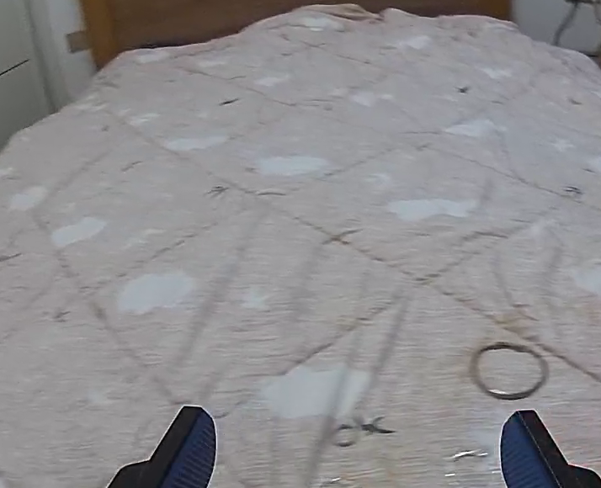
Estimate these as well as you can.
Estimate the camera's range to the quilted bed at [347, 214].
Around 70.5 centimetres
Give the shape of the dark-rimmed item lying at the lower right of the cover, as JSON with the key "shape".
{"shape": "ring"}
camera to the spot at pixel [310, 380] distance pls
Around 46.1 centimetres
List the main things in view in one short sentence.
A bed with a pale pink patterned cover, a wooden headboard, a dark ring and two gripper fingers are in view.
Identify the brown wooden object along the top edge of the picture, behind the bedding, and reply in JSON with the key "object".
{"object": "headboard"}
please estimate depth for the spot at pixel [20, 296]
Around 65.7 centimetres
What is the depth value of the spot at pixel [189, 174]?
Around 89.4 centimetres
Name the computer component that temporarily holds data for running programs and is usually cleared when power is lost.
RAM
